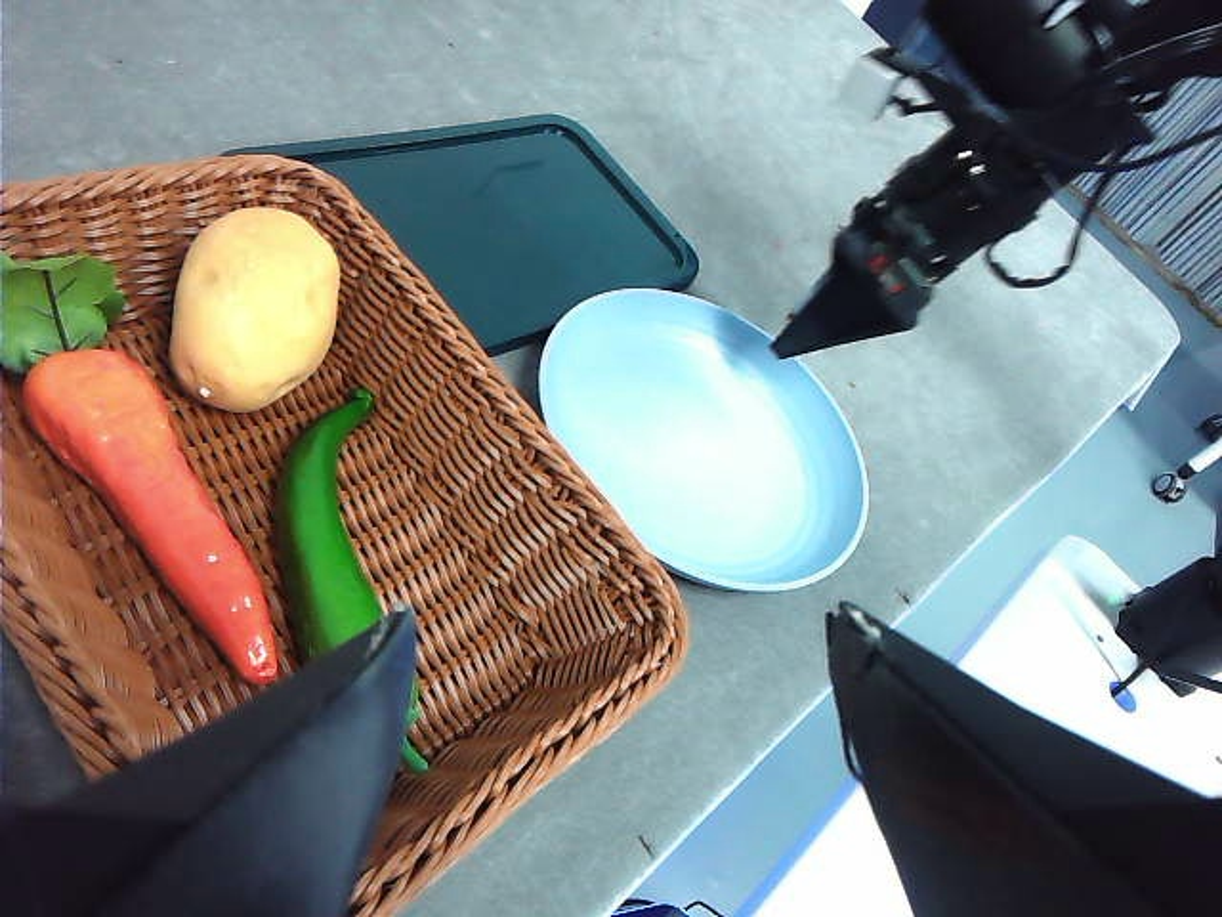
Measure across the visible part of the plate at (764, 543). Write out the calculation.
Real span ≈ 20.0 cm
Edge pixels: (594, 297), (824, 575)
Span in pixels = √((824 − 594)² + (575 − 297)²) = 361 px
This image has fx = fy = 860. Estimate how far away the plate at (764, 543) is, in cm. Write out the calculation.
Distance = focal length × real span ÷ span in pixels = 860 × 20.0 ÷ 361 = 47.6 cm
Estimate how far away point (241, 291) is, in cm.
32.9
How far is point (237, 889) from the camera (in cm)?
8.1
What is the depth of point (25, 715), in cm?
28.1
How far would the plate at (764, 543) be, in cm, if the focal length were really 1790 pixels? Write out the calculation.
Distance = focal length × real span ÷ span in pixels = 1790 × 20.0 ÷ 361 = 99.2 cm
